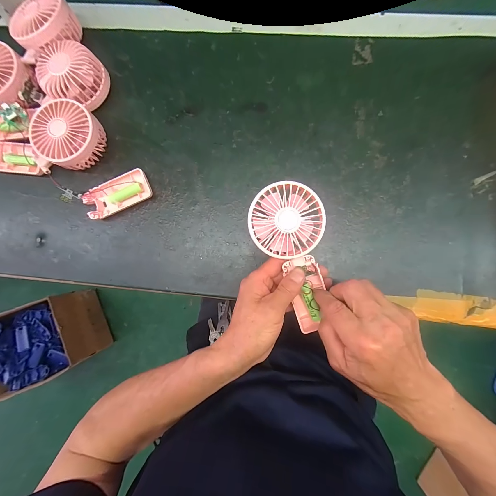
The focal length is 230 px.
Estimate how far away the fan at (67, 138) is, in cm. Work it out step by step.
Edges: (28, 135), (106, 135)
Real size: about 11.0 cm
Size in the image = 106 - 28 = 78 px
Distance from the camera = focal length * real size / size in the image = 230 * 11.0 / 78 = 32.4 cm
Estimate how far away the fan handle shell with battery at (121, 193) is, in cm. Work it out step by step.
Edges: (87, 214), (150, 185)
Real size: about 10.1 cm
Size in the image = sqrt((150 - 87)^2 + (214 - 185)^2) = 69 px
Distance from the camera = focal length * real size / size in the image = 230 * 10.1 / 69 = 33.7 cm
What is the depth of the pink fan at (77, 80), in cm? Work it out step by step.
Edges: (37, 61), (110, 85)
Real size: about 11.3 cm
Size in the image = sqrt((110 - 37)^2 + (85 - 61)^2) = 77 px
Distance from the camera = focal length * real size / size in the image = 230 * 11.3 / 77 = 33.8 cm
